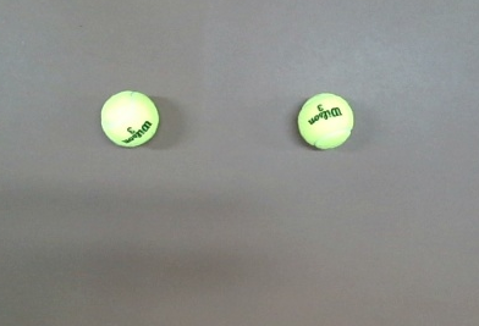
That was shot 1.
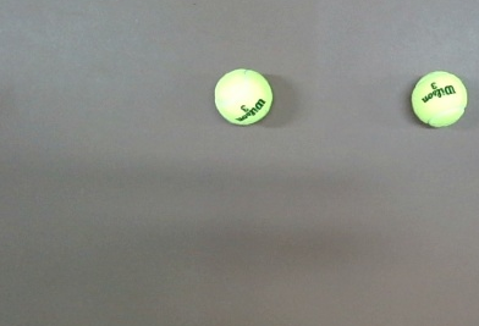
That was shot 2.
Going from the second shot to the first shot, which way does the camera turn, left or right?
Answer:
Right
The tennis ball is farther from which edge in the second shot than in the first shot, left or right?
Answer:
Left
